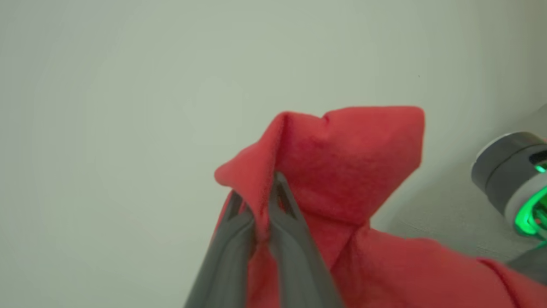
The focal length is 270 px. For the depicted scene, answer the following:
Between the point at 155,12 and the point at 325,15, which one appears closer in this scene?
the point at 155,12

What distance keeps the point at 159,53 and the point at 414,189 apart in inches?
29.92

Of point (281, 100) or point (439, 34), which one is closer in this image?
point (281, 100)

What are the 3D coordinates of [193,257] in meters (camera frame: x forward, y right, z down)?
(0.542, -0.162, 0.210)

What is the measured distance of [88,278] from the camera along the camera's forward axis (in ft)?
1.524

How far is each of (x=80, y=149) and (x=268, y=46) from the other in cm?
40.2

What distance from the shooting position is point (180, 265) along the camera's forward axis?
20.95 inches

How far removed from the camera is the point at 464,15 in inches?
31.99

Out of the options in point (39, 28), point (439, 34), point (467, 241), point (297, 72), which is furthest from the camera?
point (439, 34)

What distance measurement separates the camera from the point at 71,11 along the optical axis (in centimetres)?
39.9

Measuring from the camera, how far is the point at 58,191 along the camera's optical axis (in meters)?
0.432

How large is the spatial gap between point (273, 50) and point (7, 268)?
24.30 inches

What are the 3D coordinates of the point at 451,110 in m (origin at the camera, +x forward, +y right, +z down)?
(0.835, 0.556, -0.136)

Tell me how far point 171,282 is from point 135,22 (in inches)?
19.35

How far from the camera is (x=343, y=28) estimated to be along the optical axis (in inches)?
24.61

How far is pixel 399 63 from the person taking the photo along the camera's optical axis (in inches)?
28.35

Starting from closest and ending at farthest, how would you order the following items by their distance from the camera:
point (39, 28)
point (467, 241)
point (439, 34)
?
1. point (39, 28)
2. point (467, 241)
3. point (439, 34)

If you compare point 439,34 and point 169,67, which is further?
point 439,34

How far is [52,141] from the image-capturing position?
416 millimetres

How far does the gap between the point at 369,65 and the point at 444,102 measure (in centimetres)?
31.8

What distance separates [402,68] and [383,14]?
0.500 ft

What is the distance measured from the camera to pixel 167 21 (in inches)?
18.23

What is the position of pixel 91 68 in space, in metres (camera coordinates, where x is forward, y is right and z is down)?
(0.423, -0.304, -0.143)
